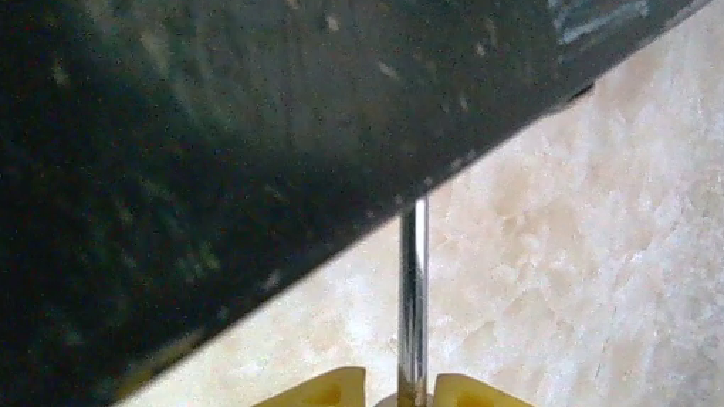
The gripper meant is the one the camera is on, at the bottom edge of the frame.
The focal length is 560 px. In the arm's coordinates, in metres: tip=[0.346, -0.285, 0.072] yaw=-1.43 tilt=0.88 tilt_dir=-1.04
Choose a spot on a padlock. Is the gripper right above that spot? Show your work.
Padlock: at (412, 280)
Where the gripper would land: (398, 402)
Offset right in the image ~ -0.002 m
Offset up in the image ~ 0.022 m
Image right, in the arm's axes = (cos(yaw), sin(yaw)) = (cos(-1.43), sin(-1.43)) = (0.140, -0.990)
Image up, in the arm's axes = (-sin(yaw), cos(yaw)) = (0.990, 0.140)
Move = offset right * image right + offset up * image up = -0.002 * (0.140, -0.990) + 0.022 * (0.990, 0.140) = (0.021, 0.005) m
Target = tip + move = (0.346, -0.285) + (0.021, 0.005) = (0.367, -0.280) m
Distance to move = sqrt(0.021**2 + 0.005**2) = 0.022 m
Lined up (within 0.02 m)? 0.022 >= 0.02, so no
